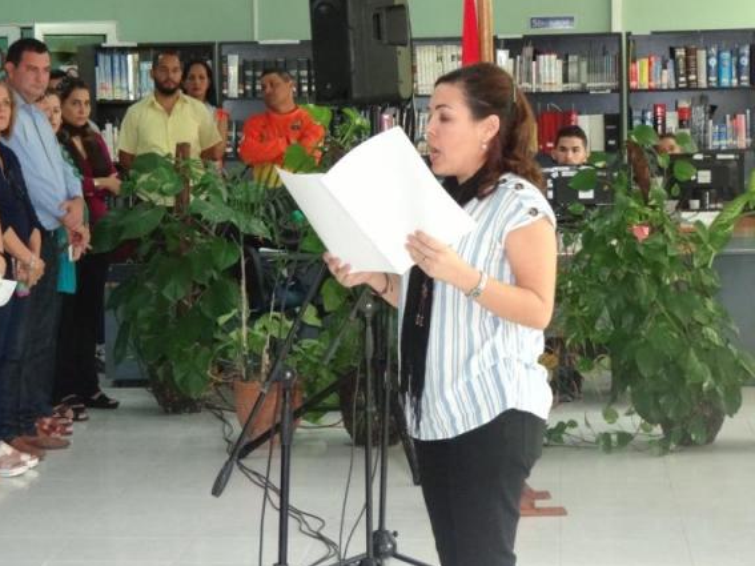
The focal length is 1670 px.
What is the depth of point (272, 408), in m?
7.090
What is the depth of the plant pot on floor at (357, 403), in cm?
691.8
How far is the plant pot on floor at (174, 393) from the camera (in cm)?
803.9
